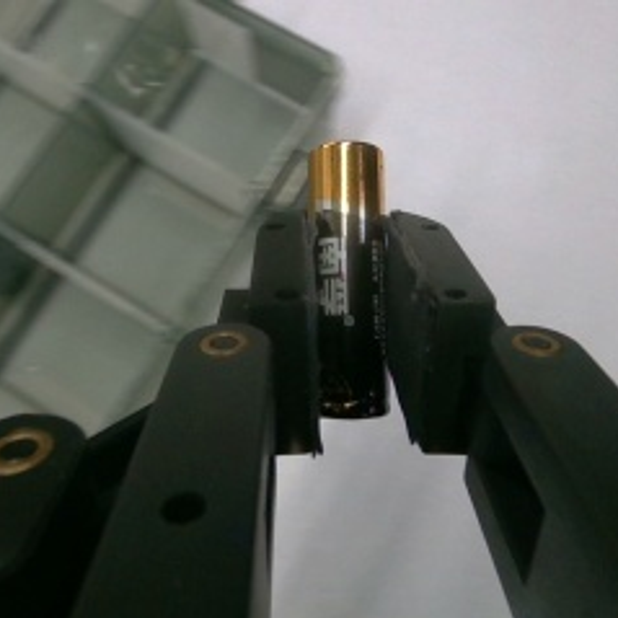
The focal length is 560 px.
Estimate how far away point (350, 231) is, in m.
0.108
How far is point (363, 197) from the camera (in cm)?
10.9
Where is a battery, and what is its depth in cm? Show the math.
Position in the image: (345, 161)
Endpoints: (344, 142), (357, 416)
Span in pixels = √((357 − 344)² + (416 − 142)²) = 274 px
Real span ≈ 5.3 cm
Distance from the camera = focal length × real span / span in pixels = 560 × 5.3 / 274 = 10.8 cm
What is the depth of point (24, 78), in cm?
19.4
